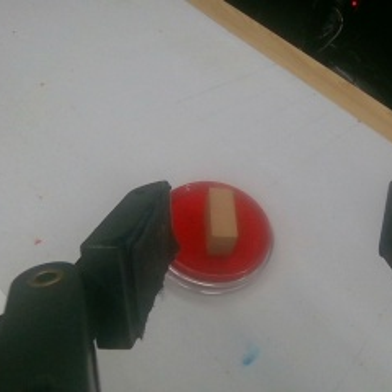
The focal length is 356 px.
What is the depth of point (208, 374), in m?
0.183
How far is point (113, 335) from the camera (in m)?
0.073
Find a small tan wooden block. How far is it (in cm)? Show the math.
Location: (219, 219)
Opposite edges: (222, 188), (222, 254)
Size in the image = 254 − 188 = 66 px
Physical size ≈ 3.9 cm
Depth = focal length × physical size ÷ size in the image = 356 × 3.9 ÷ 66 = 21.0 cm
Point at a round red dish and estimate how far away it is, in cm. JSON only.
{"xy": [248, 214], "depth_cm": 24.0}
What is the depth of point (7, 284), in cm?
18.7
